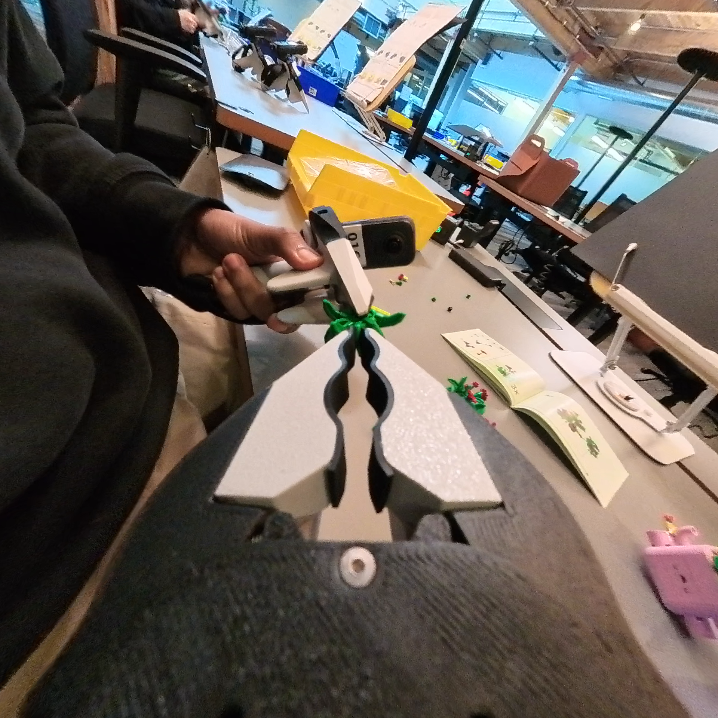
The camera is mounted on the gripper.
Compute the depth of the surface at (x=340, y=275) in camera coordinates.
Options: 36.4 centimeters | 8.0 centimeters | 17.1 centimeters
17.1 centimeters
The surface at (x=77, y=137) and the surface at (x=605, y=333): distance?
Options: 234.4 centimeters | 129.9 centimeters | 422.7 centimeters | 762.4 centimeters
234.4 centimeters
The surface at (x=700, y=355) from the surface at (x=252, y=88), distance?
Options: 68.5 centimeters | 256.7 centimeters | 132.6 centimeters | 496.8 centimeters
132.6 centimeters
